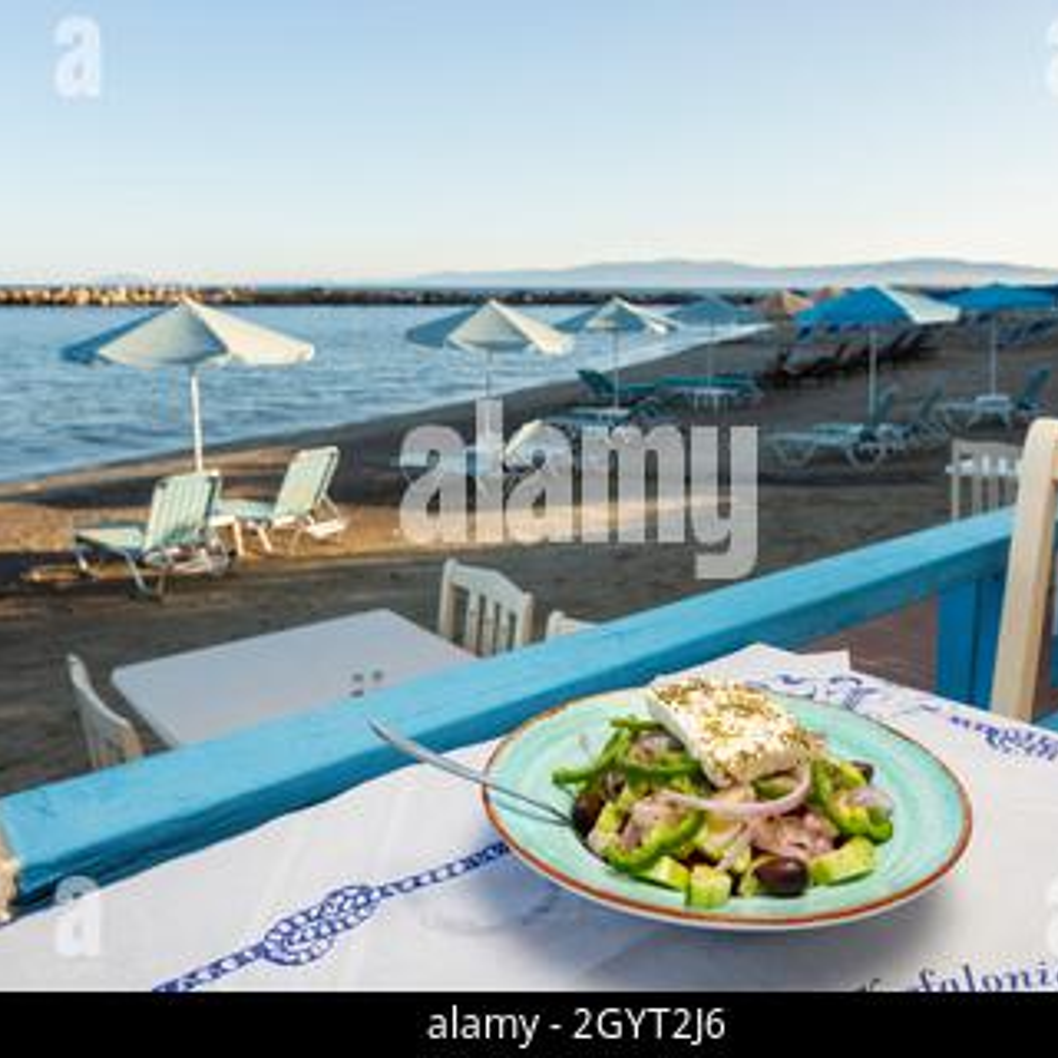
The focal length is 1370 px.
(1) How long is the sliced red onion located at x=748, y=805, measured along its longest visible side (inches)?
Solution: 2.8
